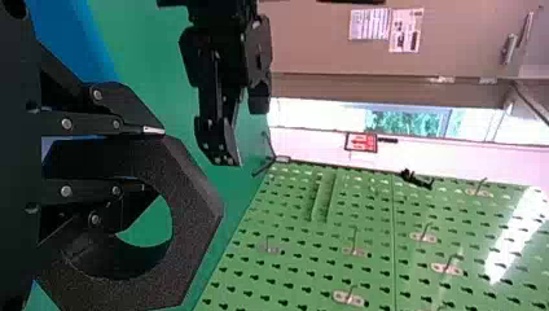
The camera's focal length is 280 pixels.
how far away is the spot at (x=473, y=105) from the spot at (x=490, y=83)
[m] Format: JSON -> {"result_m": 0.2}
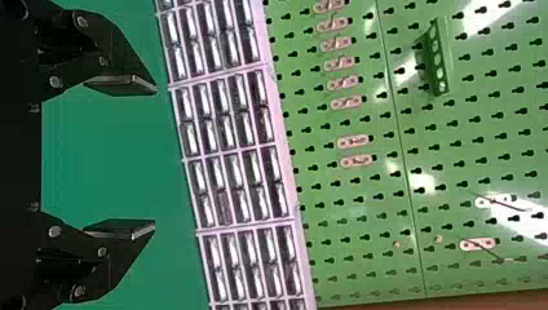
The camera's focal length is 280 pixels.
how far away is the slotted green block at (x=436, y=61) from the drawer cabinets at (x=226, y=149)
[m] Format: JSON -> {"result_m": 0.5}
